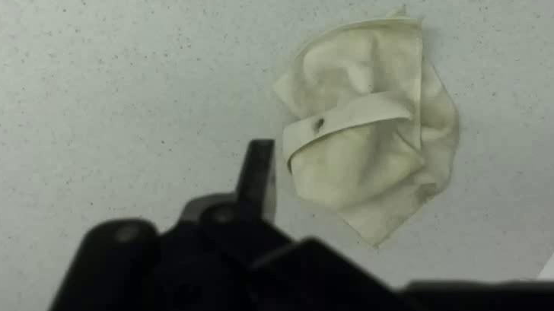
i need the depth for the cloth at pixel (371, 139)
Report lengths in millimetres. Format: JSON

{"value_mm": 470}

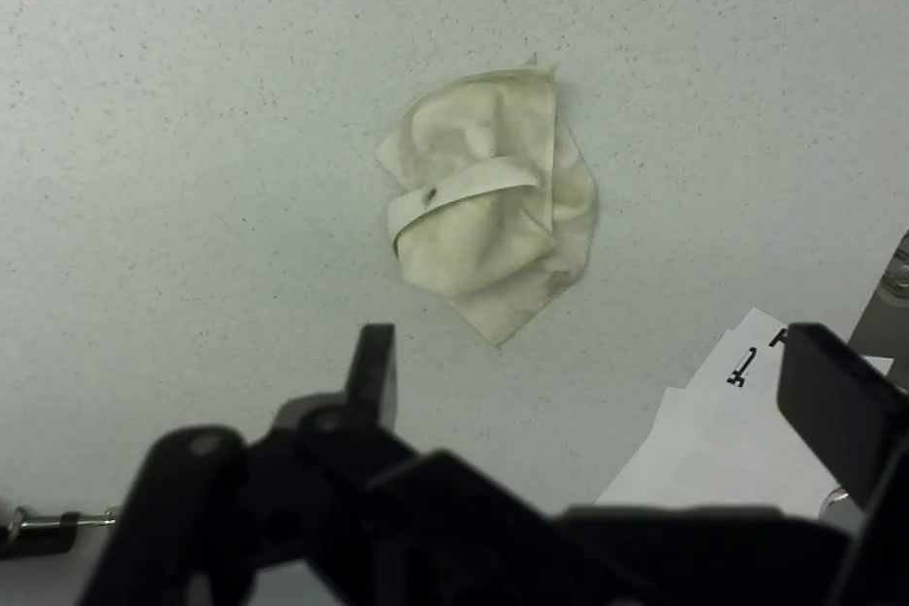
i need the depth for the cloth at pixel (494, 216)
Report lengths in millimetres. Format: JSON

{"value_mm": 508}

